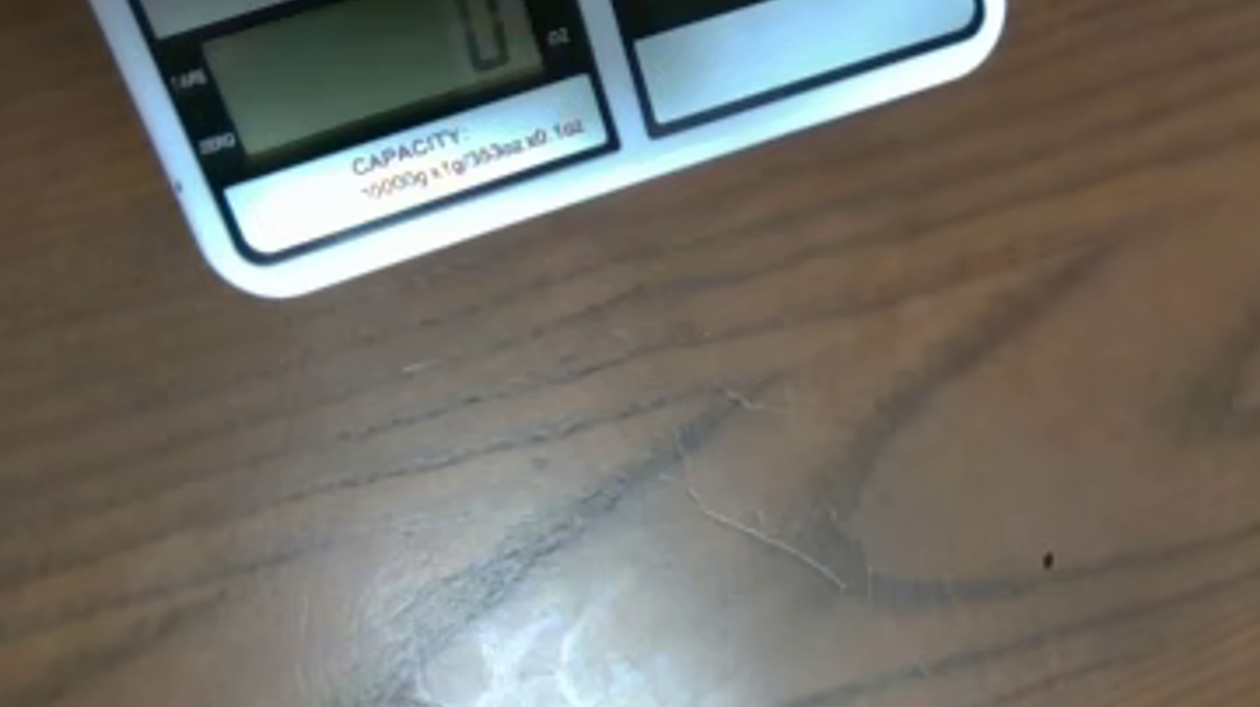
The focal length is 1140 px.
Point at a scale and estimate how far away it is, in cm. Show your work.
Pixel: (456, 19)
Edges: (113, 54), (985, 54)
Size in the image = 985 − 113 = 872 px
Actual size ≈ 15.0 cm
Distance = focal length × actual size ÷ size in the image = 1140 × 15.0 ÷ 872 = 19.6 cm
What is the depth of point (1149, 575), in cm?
26.3
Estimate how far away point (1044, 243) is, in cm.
23.9
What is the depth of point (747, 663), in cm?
24.5
